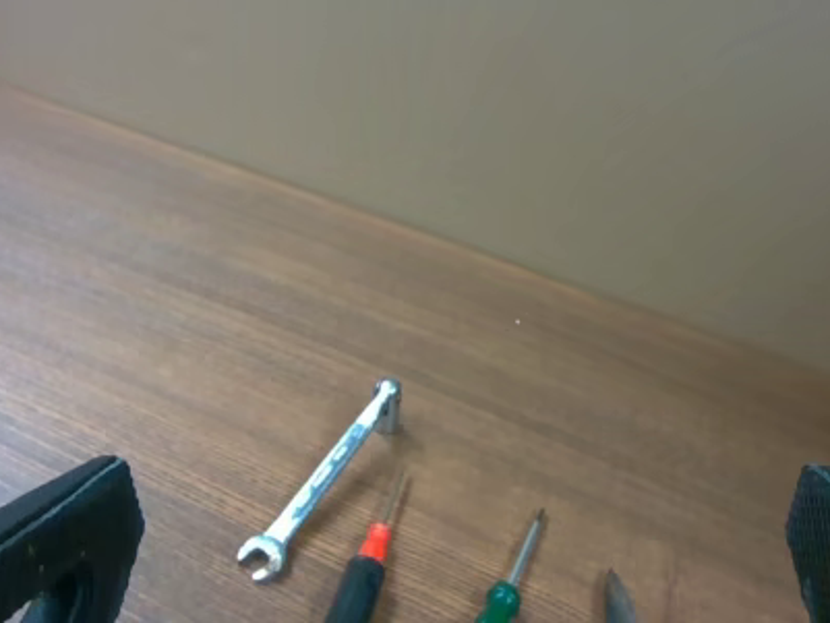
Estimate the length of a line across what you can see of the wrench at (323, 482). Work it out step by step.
True size ≈ 11.4 cm
Opposite edges: (260, 559), (400, 391)
Apparent size = sqrt((400 - 260)^2 + (559 - 391)^2) = 219 px
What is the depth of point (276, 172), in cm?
69.0
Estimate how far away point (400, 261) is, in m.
0.594
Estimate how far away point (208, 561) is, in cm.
28.8
